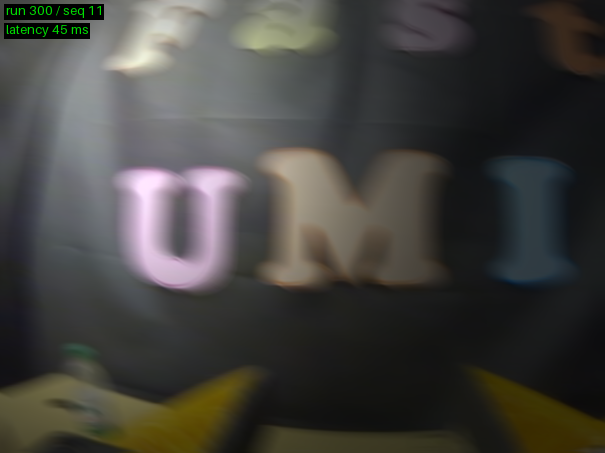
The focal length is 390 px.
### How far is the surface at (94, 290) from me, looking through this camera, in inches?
34.0

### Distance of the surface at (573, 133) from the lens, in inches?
26.6

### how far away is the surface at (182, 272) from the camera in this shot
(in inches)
32.3

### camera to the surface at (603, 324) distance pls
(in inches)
24.3

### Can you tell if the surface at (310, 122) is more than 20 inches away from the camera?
yes

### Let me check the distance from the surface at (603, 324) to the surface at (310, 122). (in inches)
32.0

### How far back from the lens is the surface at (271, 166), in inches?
31.4

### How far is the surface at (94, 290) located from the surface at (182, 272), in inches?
10.9

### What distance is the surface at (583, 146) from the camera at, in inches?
26.3

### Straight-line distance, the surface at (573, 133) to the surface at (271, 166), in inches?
26.3

